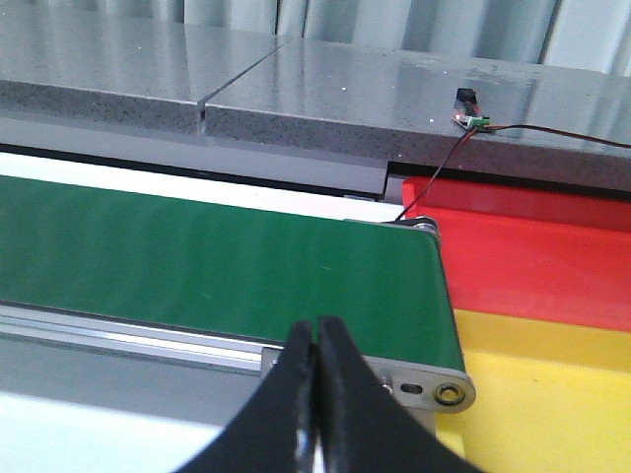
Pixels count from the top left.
the surface at 565,387 camera distance: 344 mm
the surface at 519,268 camera depth: 479 mm
the surface at 194,395 depth from viewpoint: 314 mm
nearer to lens (the surface at 35,432 / the surface at 490,23): the surface at 35,432
the surface at 21,413 depth value: 290 mm
the surface at 314,267 depth from viewpoint: 329 mm
